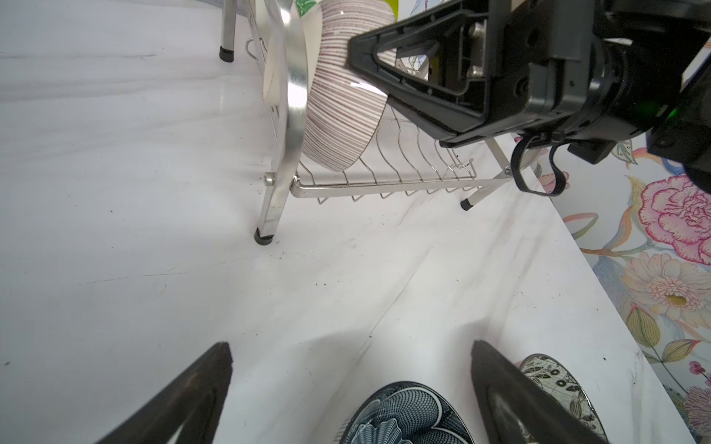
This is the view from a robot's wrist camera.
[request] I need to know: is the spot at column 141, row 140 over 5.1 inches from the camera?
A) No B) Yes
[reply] B) Yes
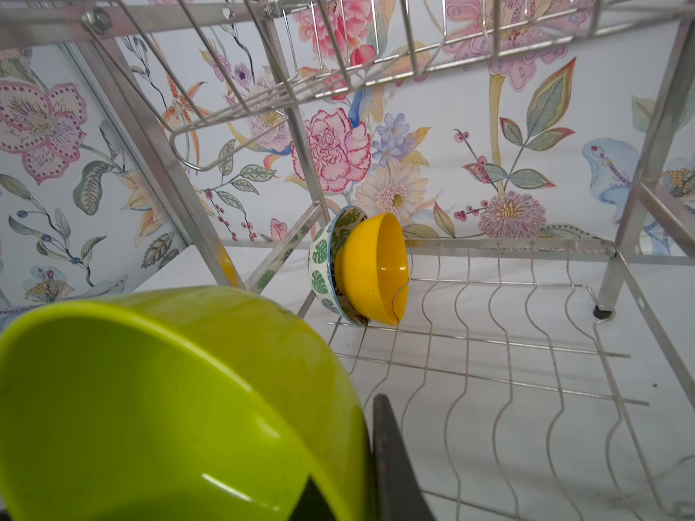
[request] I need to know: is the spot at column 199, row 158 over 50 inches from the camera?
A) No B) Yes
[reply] A) No
